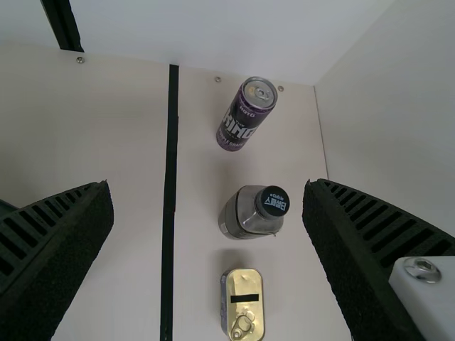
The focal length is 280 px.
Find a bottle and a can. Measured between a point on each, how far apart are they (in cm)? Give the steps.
Bottle: pixel (253, 213), depth ≈ 34.7 cm
Can: pixel (254, 99), depth ≈ 39.2 cm
Gap in the image plane ≈ 15.3 cm
Depth gap = 39.2 − 34.7 = 4.5 cm
Distance = √(gap in the image plane² + depth gap²) = √(15.3² + 4.5²) = 15.9 cm
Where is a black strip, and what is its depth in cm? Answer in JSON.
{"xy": [57, 10], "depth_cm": 43.0}
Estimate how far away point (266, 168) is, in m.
0.53
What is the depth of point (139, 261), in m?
0.42
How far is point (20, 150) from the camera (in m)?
0.43
